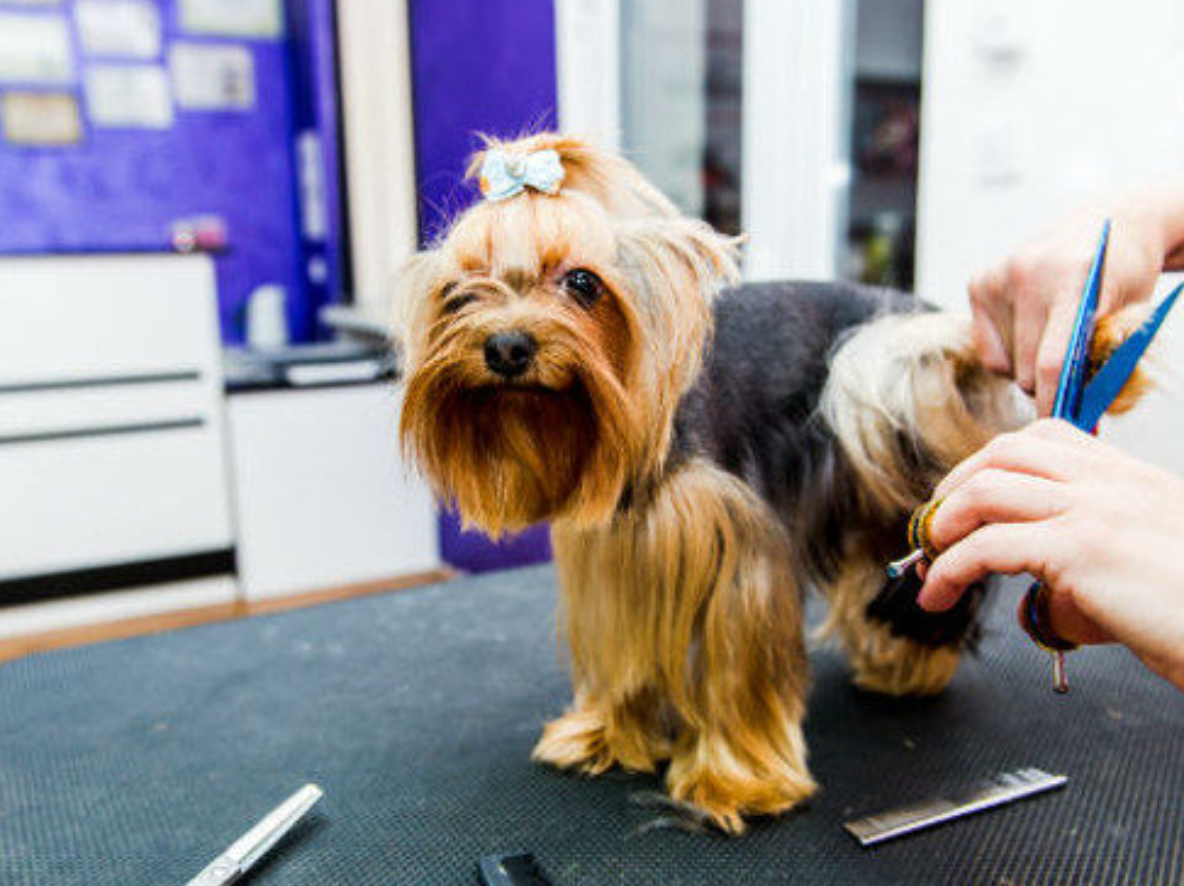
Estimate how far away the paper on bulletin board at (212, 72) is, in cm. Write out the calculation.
Opposite edges: (170, 74), (254, 74)
Real size: about 35.9 cm
Size in pixels = 254 - 170 = 84 px
Focal length: about 1050 px
Distance = focal length * real size / size in pixels = 1050 * 35.9 / 84 = 448.8 cm
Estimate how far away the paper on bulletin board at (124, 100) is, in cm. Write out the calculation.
Opposite edges: (85, 96), (171, 97)
Real size: about 35.5 cm
Size in pixels = sqrt((171 - 85)^2 + (97 - 96)^2) = 86 px
Distance = focal length * real size / size in pixels = 1050 * 35.5 / 86 = 433.4 cm
